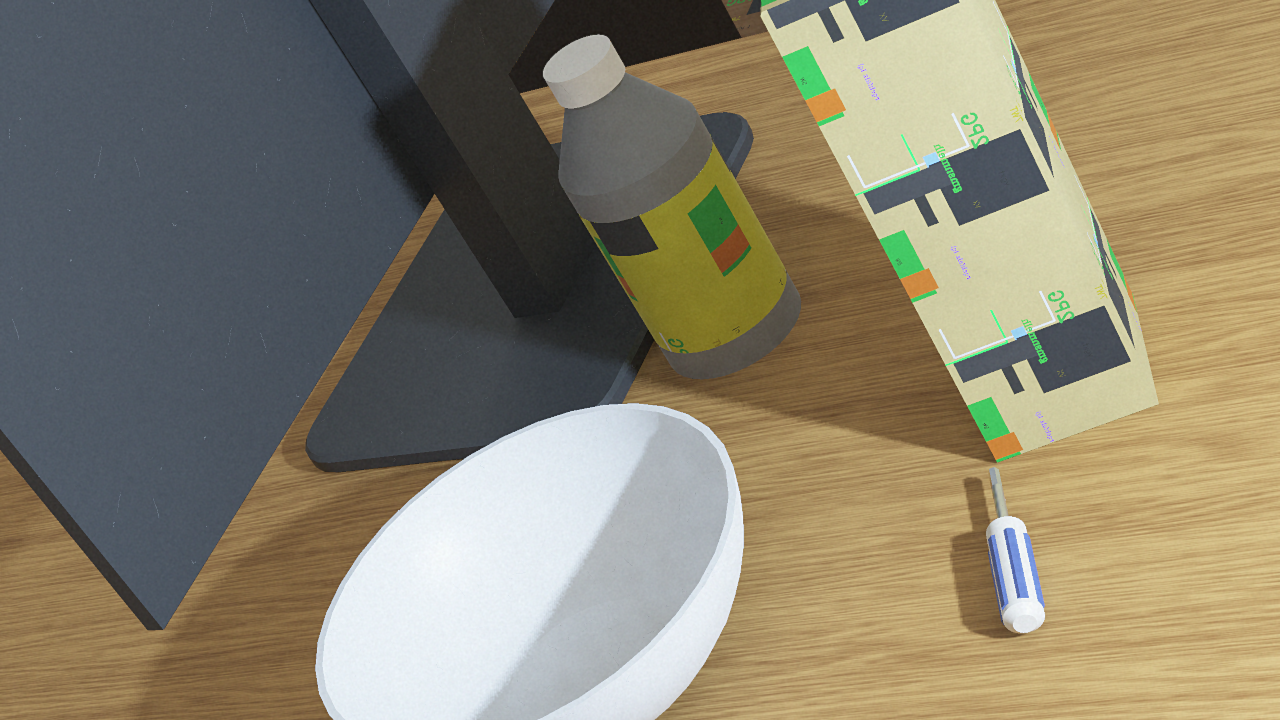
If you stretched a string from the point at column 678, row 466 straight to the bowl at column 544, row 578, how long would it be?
approx. 2.9 in
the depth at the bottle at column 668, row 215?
approx. 40.1 in
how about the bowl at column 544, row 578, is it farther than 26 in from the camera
yes
